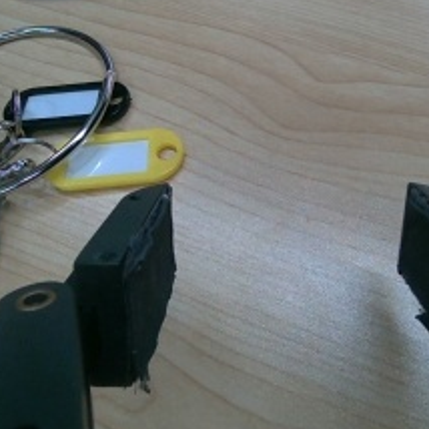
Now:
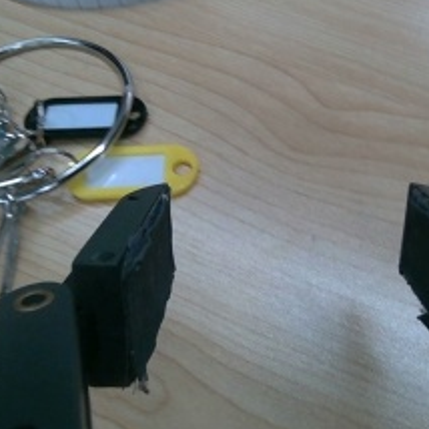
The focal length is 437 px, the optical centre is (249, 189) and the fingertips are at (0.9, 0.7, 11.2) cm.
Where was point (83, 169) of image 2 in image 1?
[62, 159]
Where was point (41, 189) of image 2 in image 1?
[20, 181]
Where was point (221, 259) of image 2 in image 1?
[210, 246]
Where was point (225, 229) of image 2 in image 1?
[214, 214]
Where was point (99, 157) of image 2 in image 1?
[78, 145]
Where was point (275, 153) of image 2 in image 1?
[265, 131]
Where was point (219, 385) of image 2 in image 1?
[209, 380]
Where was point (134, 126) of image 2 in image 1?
[117, 111]
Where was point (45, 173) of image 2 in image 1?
[24, 165]
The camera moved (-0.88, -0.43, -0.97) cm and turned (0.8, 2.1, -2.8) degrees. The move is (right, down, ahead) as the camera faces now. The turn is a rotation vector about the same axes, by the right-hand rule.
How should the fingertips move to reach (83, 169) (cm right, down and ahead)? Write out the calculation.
Match in image 1: (62, 159)
Lens distortion: small
Without the rotation = (62, 159) rotated by (-0.8, -2.1, 2.8) degrees = (45, 155)
Disparity in x = 45 - 83 = -38 px
Pixels from centre = 45 - 249 = -204 px
Depth = (focal length · move right - pixels from centre · move ahead) / disparity = (437 · (-0.88) - (-204) · (-0.97)) / (-38) = (-384.56 - 197.88) / (-38) = -582.44 / (-38) = 15.3 cm
Right of the camera = (x - centre x) · depth / focal length = (83 - 249) · 15.3 / 437 = -5.8 cm
Down from the camera = (y - centre y) · depth / focal length = (169 - 189) · 15.3 / 437 = -0.7 cm
From the fingertips = (right, down, depth) - fingertips = (-5.8, -0.7, 15.3) - (0.9, 0.7, 11.2) = (-6.7, -1.4, 4.1) cm
Would the fingertips close on that exact spot? no
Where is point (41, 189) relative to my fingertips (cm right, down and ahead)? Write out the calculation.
Match in image 1: (20, 181)
Lens distortion: small
Without the rotation = (20, 181) rotated by (-0.8, -2.1, 2.8) degrees = (0, 175)
Disparity in x = 0 - 41 = -41 px
Pixels from centre = 0 - 249 = -249 px
Depth = (focal length · move right - pixels from centre · move ahead) / disparity = (437 · (-0.88) - (-249) · (-0.97)) / (-41) = (-384.56 - 241.53) / (-41) = -626.09 / (-41) = 15.3 cm
Right of the camera = (x - centre x) · depth / focal length = (41 - 249) · 15.3 / 437 = -7.3 cm
Down from the camera = (y - centre y) · depth / focal length = (189 - 189) · 15.3 / 437 = 0.0 cm
From the fingertips = (right, down, depth) - fingertips = (-7.3, 0.0, 15.3) - (0.9, 0.7, 11.2) = (-8.2, -0.7, 4.1) cm
Would the fingertips close on that exact spot? no
